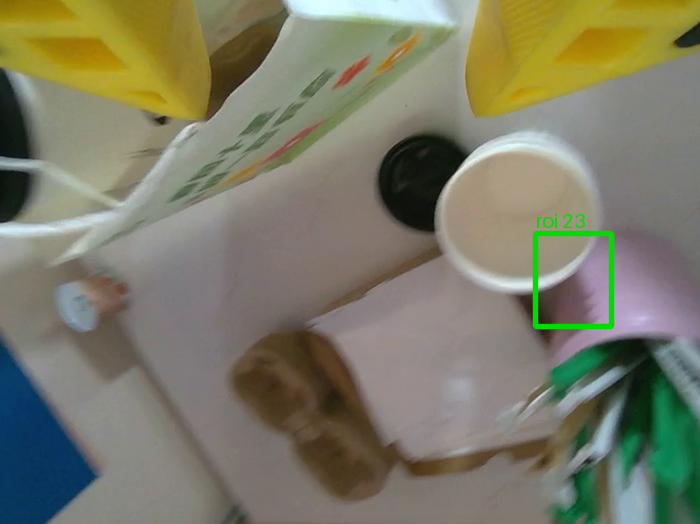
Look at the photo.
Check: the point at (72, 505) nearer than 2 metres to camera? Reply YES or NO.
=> YES
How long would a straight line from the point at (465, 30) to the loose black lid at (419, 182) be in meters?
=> 0.129
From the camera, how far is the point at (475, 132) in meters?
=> 0.379
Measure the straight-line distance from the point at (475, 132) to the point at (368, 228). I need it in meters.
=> 0.141
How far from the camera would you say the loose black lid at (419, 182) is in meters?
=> 0.408
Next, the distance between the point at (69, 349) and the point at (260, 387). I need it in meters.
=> 0.360
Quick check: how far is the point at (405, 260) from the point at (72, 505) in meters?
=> 0.598
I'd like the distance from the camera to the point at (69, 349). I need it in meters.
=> 0.682
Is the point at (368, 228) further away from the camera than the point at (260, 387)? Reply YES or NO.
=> NO
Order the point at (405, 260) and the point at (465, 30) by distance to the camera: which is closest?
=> point at (465, 30)
